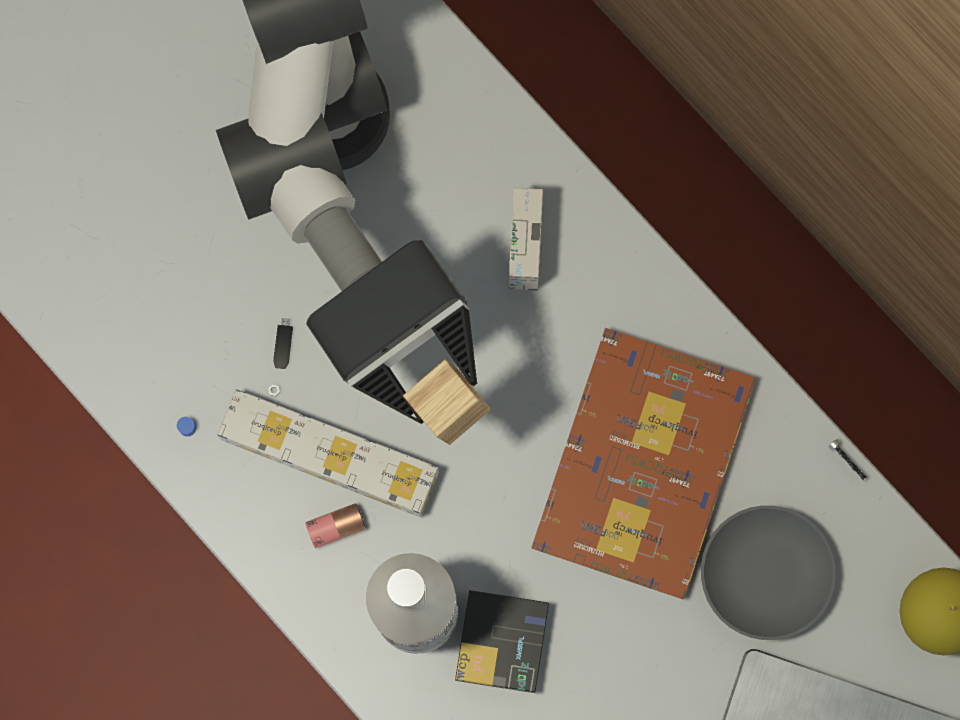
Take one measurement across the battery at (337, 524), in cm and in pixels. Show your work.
True size ≈ 5.0 cm
Opposite edges: (310, 535), (361, 515)
Size in pixels = √((361 − 310)² + (535 − 515)²) = 55 px
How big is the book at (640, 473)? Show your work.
True size ≈ 21.5 cm
Opposite edges: (607, 573), (681, 353)
Size in pixels = √((681 − 607)² + (573 − 353)²) = 232 px
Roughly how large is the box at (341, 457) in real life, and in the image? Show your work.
True size ≈ 20.0 cm
Opposite edges: (226, 413), (430, 492)
Size in pixels = √((430 − 226)² + (492 − 413)²) = 219 px
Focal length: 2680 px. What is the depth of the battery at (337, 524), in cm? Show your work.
Depth = focal length × true size / size in pixels = 2680 × 5.0 / 55 = 243.6 cm
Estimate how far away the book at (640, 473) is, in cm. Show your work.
Depth = focal length × true size / size in pixels = 2680 × 21.5 / 232 = 248.4 cm
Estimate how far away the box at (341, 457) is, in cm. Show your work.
Depth = focal length × true size / size in pixels = 2680 × 20.0 / 219 = 244.7 cm
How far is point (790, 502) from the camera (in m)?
2.471
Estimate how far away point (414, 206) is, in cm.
251.8
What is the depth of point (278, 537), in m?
2.469
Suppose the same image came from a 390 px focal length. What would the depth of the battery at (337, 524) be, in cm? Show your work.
Depth = focal length × true size / size in pixels = 390 × 5.0 / 55 = 35.5 cm
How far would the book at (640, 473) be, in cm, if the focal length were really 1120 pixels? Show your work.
Depth = focal length × true size / size in pixels = 1120 × 21.5 / 232 = 103.8 cm
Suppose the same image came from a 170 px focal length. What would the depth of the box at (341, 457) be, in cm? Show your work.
Depth = focal length × true size / size in pixels = 170 × 20.0 / 219 = 15.5 cm
